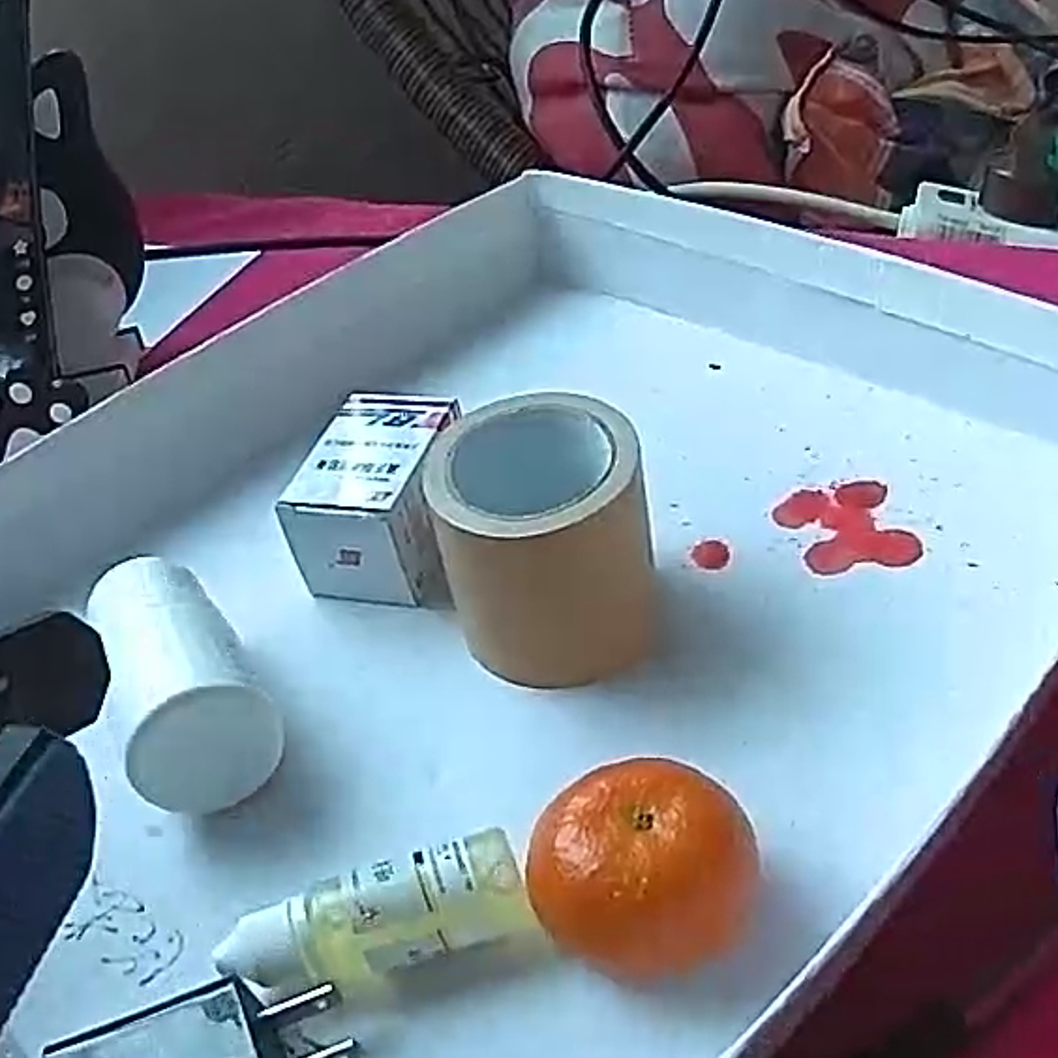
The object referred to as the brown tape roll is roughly 67 millimetres long.
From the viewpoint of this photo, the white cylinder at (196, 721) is 226 millimetres away.
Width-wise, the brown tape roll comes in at 44 millimetres.
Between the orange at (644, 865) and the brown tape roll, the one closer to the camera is the orange.
